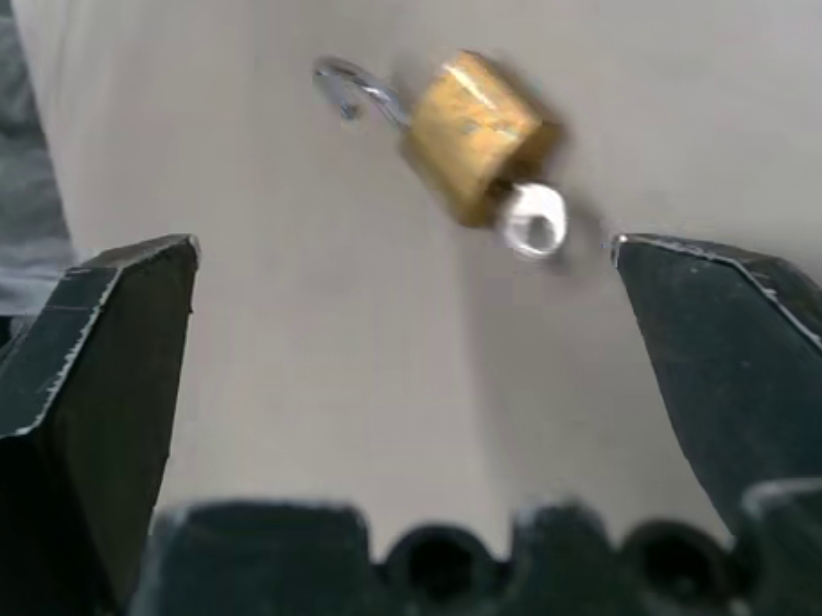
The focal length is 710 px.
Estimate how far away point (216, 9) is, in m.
0.199
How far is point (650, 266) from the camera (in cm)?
9.4
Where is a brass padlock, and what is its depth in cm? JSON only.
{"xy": [480, 142], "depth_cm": 11.9}
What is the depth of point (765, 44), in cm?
9.7
